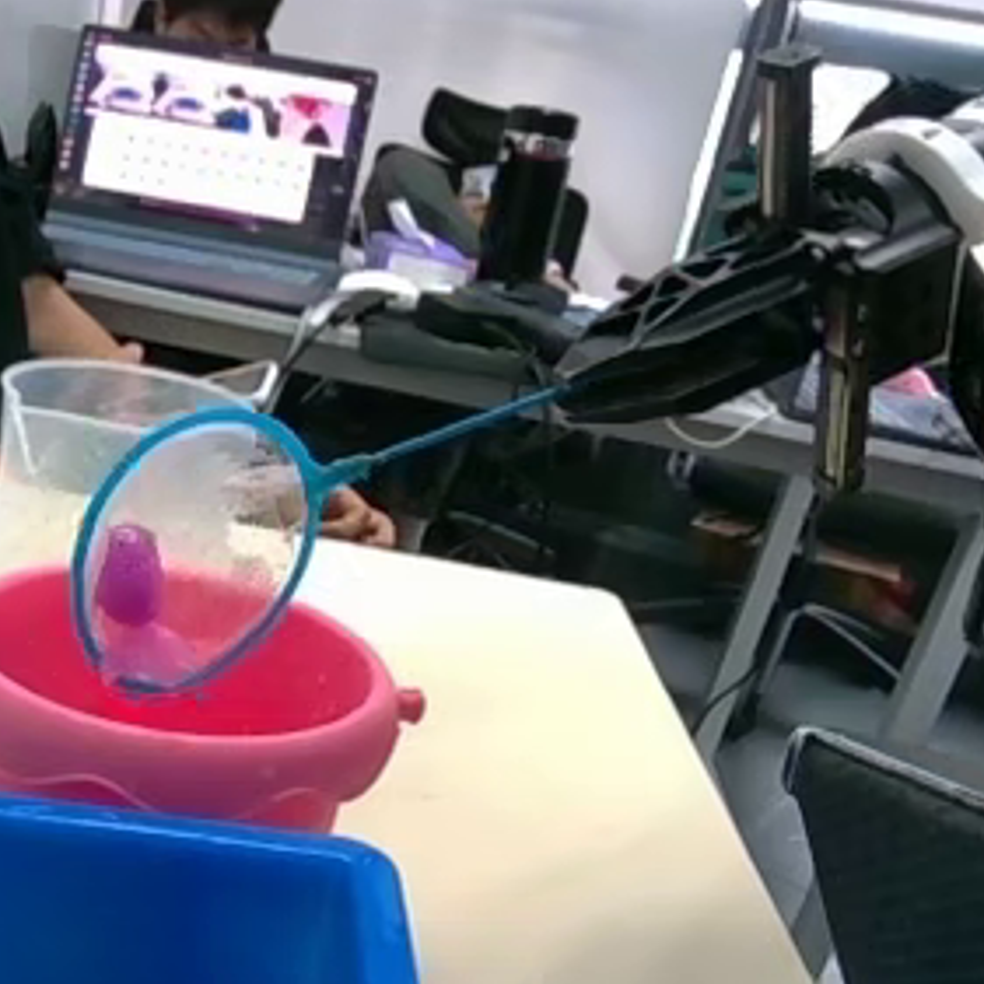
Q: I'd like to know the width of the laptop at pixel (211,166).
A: 30.0 centimetres
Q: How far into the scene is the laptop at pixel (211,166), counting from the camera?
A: 138.8 centimetres
